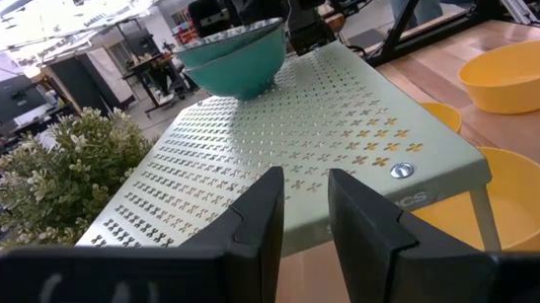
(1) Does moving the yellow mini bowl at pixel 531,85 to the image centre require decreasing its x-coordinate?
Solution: yes
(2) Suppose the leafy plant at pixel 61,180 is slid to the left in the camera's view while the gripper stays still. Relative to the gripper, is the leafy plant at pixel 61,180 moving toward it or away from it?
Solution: away from it
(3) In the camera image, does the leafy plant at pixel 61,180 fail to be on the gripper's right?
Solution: yes
